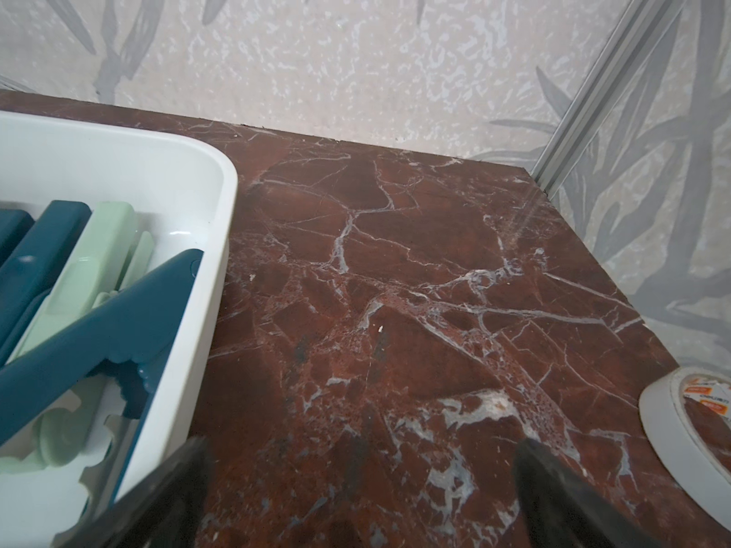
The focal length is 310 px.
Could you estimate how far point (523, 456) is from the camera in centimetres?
9.1

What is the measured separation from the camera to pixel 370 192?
339 mm

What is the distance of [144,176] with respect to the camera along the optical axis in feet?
0.661

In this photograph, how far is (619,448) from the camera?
7.80 inches

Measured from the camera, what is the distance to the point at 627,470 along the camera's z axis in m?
0.189

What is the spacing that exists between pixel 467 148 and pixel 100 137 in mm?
427

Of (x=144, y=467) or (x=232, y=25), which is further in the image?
(x=232, y=25)

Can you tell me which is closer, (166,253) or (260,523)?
(260,523)

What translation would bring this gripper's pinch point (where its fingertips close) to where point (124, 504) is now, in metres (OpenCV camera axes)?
(-0.051, -0.004, -0.029)

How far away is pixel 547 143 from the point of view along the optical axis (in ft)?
1.506

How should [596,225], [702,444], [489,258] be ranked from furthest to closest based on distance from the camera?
[596,225] → [489,258] → [702,444]

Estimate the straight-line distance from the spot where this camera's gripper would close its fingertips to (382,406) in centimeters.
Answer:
9.4

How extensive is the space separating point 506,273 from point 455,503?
193mm

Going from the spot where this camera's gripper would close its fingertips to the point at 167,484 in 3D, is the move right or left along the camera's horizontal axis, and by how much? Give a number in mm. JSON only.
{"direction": "left", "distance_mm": 47}

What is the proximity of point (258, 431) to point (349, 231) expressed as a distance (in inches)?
6.90

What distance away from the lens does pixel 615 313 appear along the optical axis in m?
0.283

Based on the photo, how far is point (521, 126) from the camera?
1.453ft

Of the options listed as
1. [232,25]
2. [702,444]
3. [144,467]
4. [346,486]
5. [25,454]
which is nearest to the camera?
[144,467]

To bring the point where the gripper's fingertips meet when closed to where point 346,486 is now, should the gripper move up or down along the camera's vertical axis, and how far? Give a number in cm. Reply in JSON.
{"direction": "down", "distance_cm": 4.9}

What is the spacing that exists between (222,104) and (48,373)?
37.8 centimetres

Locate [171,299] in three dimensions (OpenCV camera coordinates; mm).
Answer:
(-100, 12, 157)

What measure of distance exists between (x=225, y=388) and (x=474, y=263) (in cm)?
22.8

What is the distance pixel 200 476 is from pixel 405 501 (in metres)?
0.108

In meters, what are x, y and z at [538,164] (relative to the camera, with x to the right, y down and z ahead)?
(0.259, -0.153, 0.469)

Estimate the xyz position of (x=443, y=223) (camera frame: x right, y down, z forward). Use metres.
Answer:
(0.082, -0.050, 0.327)

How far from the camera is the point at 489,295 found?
0.268 meters

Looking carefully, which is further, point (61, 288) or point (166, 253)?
point (166, 253)
